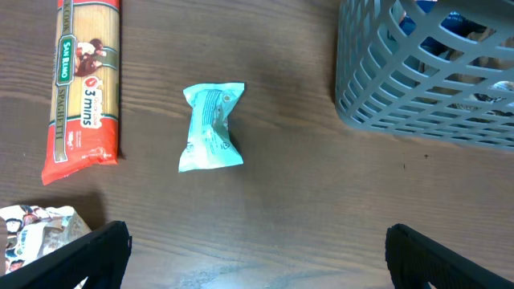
If a hook dragged the white printed packet at (46,228) horizontally until it lined up with the picture's centre, would it move right or left?

right

Zoomed in at the top of this image and scrolling down, which of the white printed packet at (46,228) or the teal packet at (210,152) comes into view first?

the teal packet

Held up as a printed transparency and seen from its printed side, which side of the white printed packet at (46,228) would the teal packet at (210,152) be on, left or right?

right

